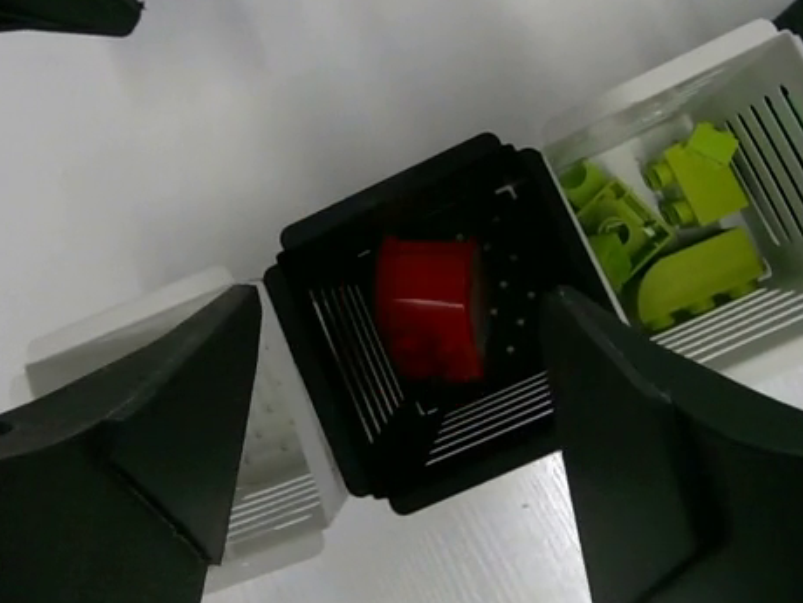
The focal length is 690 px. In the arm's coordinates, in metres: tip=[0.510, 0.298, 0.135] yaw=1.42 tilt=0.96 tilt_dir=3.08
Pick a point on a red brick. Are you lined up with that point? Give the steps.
Red brick: pixel (430, 308)
Where the gripper would land if lowered straight down: (429, 293)
Offset right in the image ≈ 0.001 m
Offset up in the image ≈ -0.005 m
Image right, in the arm's axes = (cos(yaw), sin(yaw)) = (cos(1.42), sin(1.42)) = (0.150, 0.989)
Image up, in the arm's axes = (-sin(yaw), cos(yaw)) = (-0.989, 0.150)
Move = offset right * image right + offset up * image up = 0.001 * (0.150, 0.989) + (-0.005) * (-0.989, 0.150) = (0.005, 0.000) m
Target = tip + move = (0.510, 0.298) + (0.005, 0.000) = (0.515, 0.298) m
Distance to move = sqrt(0.005^2 + 0.000^2) = 0.005 m
Lined up (within 0.02 m)? 0.005 < 0.02, so yes
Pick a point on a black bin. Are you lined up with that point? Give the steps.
Black bin: pixel (365, 214)
Where the gripper would land if lowered straight down: (429, 293)
Offset right in the image ≈ -0.016 m
Offset up in the image ≈ 0.023 m
Image right, in the arm's axes = (cos(yaw), sin(yaw)) = (cos(1.42), sin(1.42)) = (0.150, 0.989)
Image up, in the arm's axes = (-sin(yaw), cos(yaw)) = (-0.989, 0.150)
Move = offset right * image right + offset up * image up = -0.016 * (0.150, 0.989) + 0.023 * (-0.989, 0.150) = (-0.025, -0.012) m
Target = tip + move = (0.510, 0.298) + (-0.025, -0.012) = (0.485, 0.286) m
Distance to move = sqrt((-0.025)^2 + (-0.012)^2) = 0.028 m
Lined up (within 0.02 m)? 0.028 >= 0.02, so no
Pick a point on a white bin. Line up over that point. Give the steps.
White bin: pixel (791, 166)
Where the gripper would land if lowered straight down: (429, 293)
Offset right in the image ≈ 0.114 m
Offset up in the image ≈ 0.040 m
Image right, in the arm's axes = (cos(yaw), sin(yaw)) = (cos(1.42), sin(1.42)) = (0.150, 0.989)
Image up, in the arm's axes = (-sin(yaw), cos(yaw)) = (-0.989, 0.150)
Move = offset right * image right + offset up * image up = 0.114 * (0.150, 0.989) + 0.040 * (-0.989, 0.150) = (-0.022, 0.119) m
Target = tip + move = (0.510, 0.298) + (-0.022, 0.119) = (0.488, 0.417) m
Distance to move = sqrt((-0.022)^2 + 0.119^2) = 0.121 m
Already lined up (within 0.02 m)? 0.121 >= 0.02, so no
